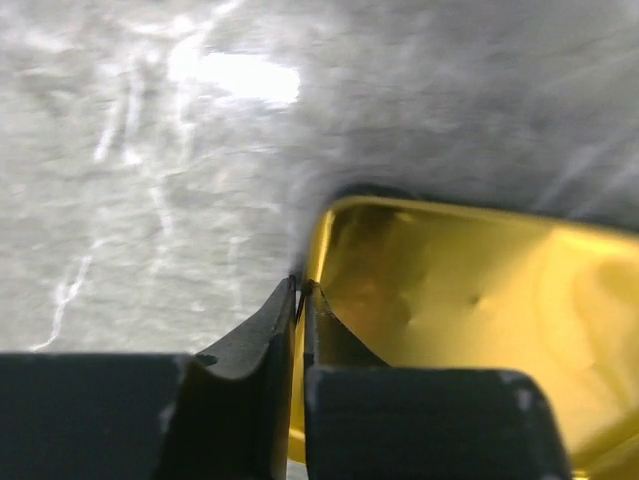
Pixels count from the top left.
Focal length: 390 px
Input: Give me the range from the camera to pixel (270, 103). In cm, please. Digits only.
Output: 11.0
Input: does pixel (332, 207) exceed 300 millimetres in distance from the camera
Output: no
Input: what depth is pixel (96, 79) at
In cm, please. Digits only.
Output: 11.2
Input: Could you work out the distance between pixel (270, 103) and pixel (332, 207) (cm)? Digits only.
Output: 3.8
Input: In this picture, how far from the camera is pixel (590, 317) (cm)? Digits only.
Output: 13.8
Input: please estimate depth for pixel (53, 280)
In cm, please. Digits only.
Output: 17.2
